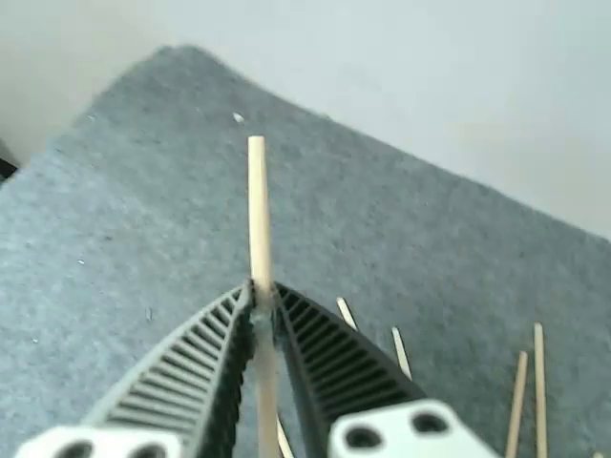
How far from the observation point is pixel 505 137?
0.38m

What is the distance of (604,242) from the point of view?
15.15 inches

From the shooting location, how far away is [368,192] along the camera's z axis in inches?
15.53

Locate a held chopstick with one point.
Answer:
[257,210]

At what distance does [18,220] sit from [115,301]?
120 millimetres

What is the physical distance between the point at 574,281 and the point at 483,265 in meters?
0.08

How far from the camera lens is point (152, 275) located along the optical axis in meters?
0.35

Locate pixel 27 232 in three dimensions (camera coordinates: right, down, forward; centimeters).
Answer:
(-23.4, 0.2, 36.5)

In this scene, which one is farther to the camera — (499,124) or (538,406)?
(499,124)

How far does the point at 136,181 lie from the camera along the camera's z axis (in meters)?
0.39

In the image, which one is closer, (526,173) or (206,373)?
(206,373)

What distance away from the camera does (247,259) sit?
1.172 feet

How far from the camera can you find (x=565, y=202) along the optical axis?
1.277ft

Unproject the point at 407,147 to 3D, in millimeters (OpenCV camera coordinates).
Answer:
(104, -84, 437)

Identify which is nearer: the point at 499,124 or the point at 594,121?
the point at 594,121

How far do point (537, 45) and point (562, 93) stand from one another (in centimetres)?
4.3

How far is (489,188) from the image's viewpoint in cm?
40.5

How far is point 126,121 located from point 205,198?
125mm
